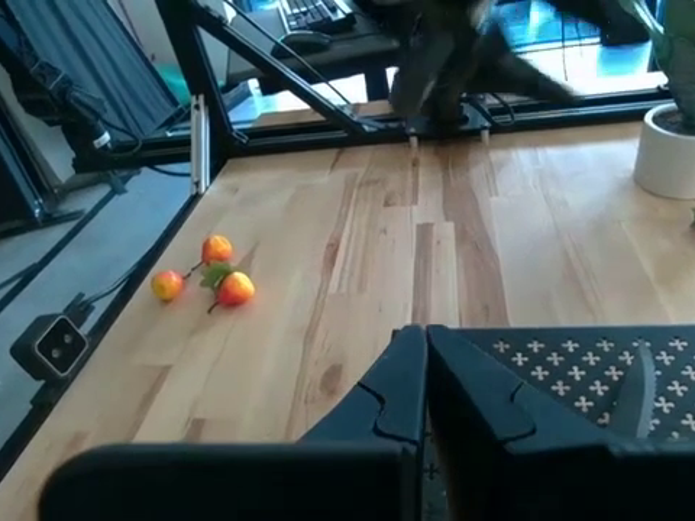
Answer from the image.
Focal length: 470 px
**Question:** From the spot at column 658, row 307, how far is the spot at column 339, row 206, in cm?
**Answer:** 37.7 cm

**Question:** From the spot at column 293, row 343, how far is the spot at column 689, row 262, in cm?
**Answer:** 38.2 cm

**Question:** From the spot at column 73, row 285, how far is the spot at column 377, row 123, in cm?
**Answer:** 182.0 cm

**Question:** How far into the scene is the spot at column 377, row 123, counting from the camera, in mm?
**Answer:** 731 mm

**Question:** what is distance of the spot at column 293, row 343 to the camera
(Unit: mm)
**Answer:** 436 mm

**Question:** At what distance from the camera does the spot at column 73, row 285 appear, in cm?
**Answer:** 206.0 cm

